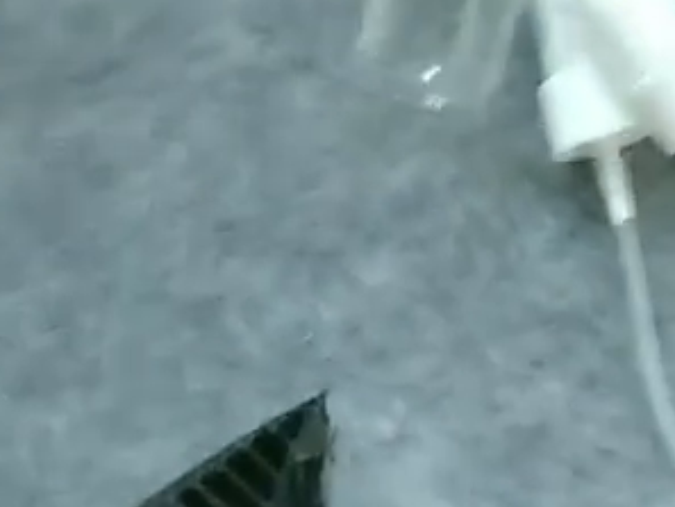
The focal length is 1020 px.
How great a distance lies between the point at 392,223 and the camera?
0.25m

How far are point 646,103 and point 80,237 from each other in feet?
0.48

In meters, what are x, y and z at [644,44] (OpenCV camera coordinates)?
(0.064, -0.044, 0.214)

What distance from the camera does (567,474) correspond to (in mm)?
239

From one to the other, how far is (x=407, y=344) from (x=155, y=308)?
6.6cm

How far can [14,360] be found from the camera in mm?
275

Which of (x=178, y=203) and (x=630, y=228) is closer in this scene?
(x=630, y=228)

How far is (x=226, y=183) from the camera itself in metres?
0.26

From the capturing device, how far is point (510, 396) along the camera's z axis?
0.794 ft

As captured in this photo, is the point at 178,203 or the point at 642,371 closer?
the point at 642,371

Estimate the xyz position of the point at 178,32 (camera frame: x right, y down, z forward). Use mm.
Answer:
(-40, -55, 261)

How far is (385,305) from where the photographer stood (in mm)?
249

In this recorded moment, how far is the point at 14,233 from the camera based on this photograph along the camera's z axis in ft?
0.90

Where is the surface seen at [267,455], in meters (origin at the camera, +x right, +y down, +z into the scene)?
(-0.008, 0.024, 0.120)

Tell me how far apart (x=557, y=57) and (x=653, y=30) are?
2.2 cm

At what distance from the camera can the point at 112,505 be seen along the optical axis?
10.58 inches

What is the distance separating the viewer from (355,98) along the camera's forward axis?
250mm

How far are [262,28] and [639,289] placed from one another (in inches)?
4.36

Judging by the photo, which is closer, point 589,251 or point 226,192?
point 589,251

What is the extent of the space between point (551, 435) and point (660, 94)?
0.08 metres

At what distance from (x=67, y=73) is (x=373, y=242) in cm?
9.2
